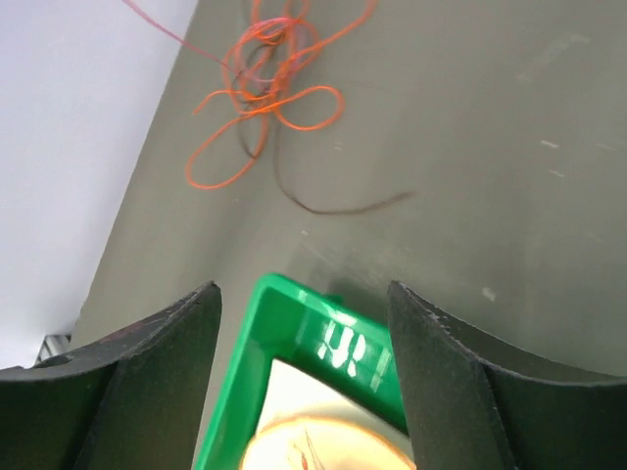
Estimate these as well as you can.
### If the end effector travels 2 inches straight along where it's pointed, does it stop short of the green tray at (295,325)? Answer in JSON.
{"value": true}

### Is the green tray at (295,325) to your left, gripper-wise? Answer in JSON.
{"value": true}

